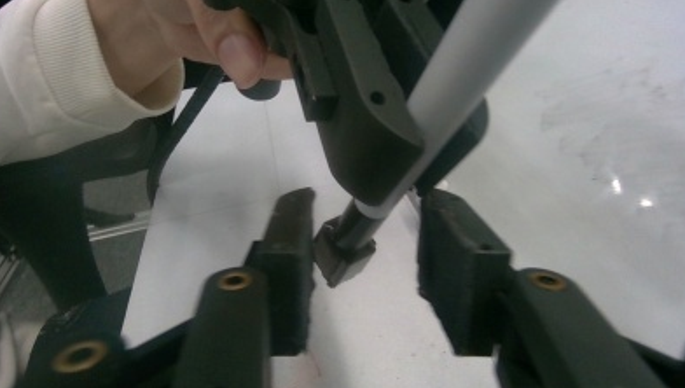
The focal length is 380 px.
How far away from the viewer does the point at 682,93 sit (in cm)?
17.0

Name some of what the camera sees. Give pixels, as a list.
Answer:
- black cap [343, 247]

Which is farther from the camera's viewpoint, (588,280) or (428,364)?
(428,364)

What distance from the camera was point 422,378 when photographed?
18.9 cm

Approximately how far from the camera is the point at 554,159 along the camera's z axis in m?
0.199

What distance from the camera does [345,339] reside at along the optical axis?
8.21 inches

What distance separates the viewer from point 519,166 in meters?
0.213

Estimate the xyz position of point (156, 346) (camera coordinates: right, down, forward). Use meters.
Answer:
(-0.031, 0.026, 0.062)

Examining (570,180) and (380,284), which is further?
(380,284)

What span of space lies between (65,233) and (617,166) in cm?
50.5

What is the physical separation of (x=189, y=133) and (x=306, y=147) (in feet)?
0.451

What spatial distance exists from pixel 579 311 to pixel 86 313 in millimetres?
412

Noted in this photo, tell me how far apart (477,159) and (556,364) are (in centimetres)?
19.7

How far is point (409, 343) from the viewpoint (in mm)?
203

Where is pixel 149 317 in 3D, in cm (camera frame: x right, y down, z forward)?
(-12.3, 7.8, 23.5)

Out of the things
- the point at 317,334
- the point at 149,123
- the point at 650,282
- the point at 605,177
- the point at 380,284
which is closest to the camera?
the point at 650,282

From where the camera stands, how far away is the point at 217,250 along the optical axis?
10.66 inches

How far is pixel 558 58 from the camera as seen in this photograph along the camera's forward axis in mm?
227
